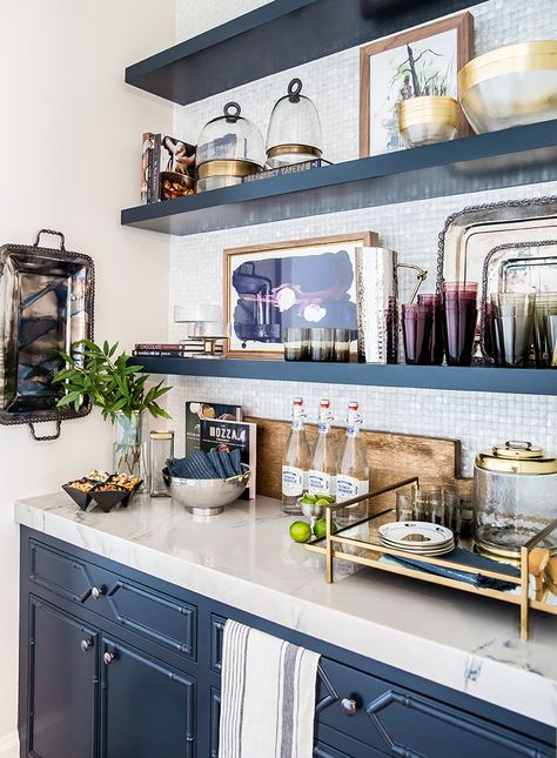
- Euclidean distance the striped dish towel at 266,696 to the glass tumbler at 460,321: 3.1 feet
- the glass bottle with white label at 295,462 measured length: 1.1 feet
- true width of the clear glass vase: 0.3 feet
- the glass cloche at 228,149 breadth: 0.7 feet
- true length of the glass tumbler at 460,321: 0.6 feet
